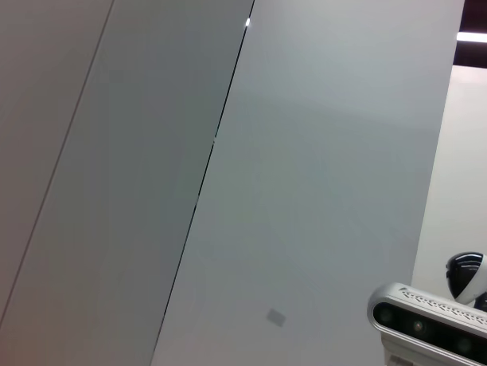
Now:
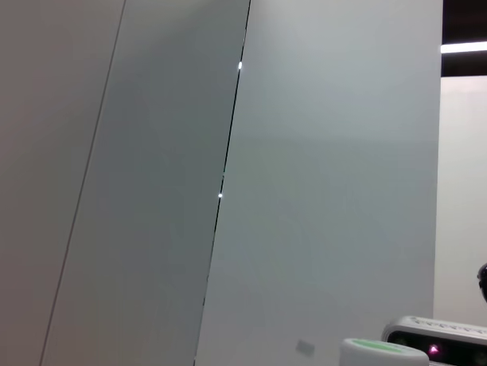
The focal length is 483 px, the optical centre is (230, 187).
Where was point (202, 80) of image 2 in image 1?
[206, 30]
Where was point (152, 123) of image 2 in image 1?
[149, 67]
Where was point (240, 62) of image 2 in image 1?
[248, 19]
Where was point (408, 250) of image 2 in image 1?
[393, 234]
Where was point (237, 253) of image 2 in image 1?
[219, 215]
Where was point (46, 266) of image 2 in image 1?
[20, 205]
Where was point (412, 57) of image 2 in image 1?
[427, 37]
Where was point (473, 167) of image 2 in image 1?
[458, 159]
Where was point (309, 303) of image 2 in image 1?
[286, 274]
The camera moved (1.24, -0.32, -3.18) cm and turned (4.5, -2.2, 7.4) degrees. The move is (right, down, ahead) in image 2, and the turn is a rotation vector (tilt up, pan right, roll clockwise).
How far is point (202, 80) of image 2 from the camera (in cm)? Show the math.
Match in image 1: (206, 30)
Lens distortion: small
Without the rotation = (206, 30) rotated by (-4.5, 2.2, -7.4) degrees = (208, 74)
Disparity in x = 208 - 202 = 6 px, too small to triangulate
Depth ~ 87.7 cm
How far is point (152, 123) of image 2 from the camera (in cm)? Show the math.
Match in image 1: (149, 67)
Lens distortion: small
Without the rotation = (149, 67) rotated by (-4.5, 2.2, -7.4) degrees = (157, 117)
Disparity in y = 117 - 123 = -6 px, too small to triangulate
Depth ~ 72.1 cm
